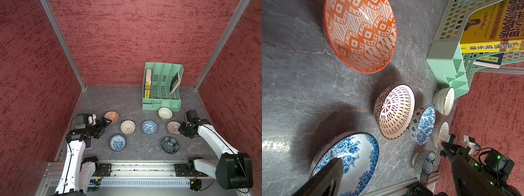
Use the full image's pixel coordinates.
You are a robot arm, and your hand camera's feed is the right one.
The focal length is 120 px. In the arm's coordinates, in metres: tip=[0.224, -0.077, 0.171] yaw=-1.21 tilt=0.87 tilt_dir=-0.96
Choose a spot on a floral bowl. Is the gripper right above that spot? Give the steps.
Floral bowl: pixel (354, 154)
Spot straight below the gripper: (322, 108)
Error right in the picture ≈ 0.038 m
Error up in the picture ≈ -0.103 m
Picture right, in the arm's axes = (cos(yaw), sin(yaw)) = (cos(-1.21), sin(-1.21)) = (0.353, -0.936)
Picture up, in the arm's axes = (-sin(yaw), cos(yaw)) = (0.936, 0.353)
Move = error right × picture right + error up × picture up = 0.038 × (0.353, -0.936) + (-0.103) × (0.936, 0.353) = (-0.083, -0.072) m
New position = tip + move = (0.224, -0.077) + (-0.083, -0.072) = (0.141, -0.149) m
Distance to move = √((-0.083)² + (-0.072)²) = 0.110 m
Lined up (within 0.02 m)? 0.110 ≥ 0.02, so no
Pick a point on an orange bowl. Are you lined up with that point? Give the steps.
Orange bowl: pixel (360, 28)
Spot straight below the gripper: (322, 108)
Error right in the picture ≈ 0.075 m
Error up in the picture ≈ 0.119 m
Picture right, in the arm's axes = (cos(yaw), sin(yaw)) = (cos(-1.21), sin(-1.21)) = (0.353, -0.936)
Picture up, in the arm's axes = (-sin(yaw), cos(yaw)) = (0.936, 0.353)
Move = error right × picture right + error up × picture up = 0.075 × (0.353, -0.936) + 0.119 × (0.936, 0.353) = (0.138, -0.028) m
New position = tip + move = (0.224, -0.077) + (0.138, -0.028) = (0.362, -0.105) m
Distance to move = √(0.138² + (-0.028)²) = 0.141 m
Lined up (within 0.02 m)? 0.141 ≥ 0.02, so no
